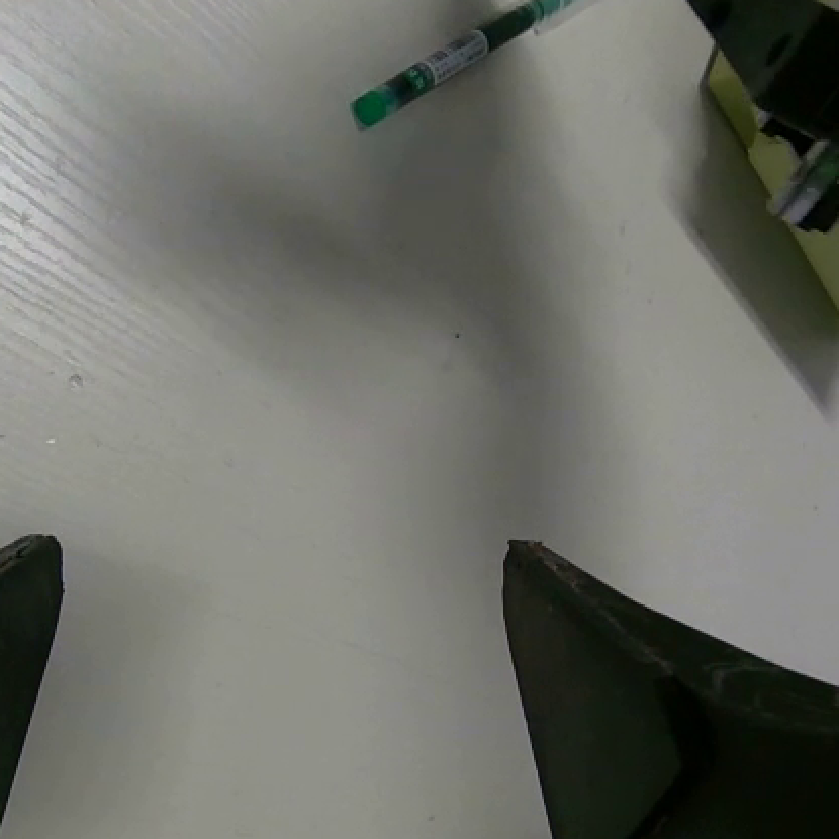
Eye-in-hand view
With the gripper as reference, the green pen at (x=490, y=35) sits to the right.
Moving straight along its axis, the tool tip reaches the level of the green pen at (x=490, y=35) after 21 cm.
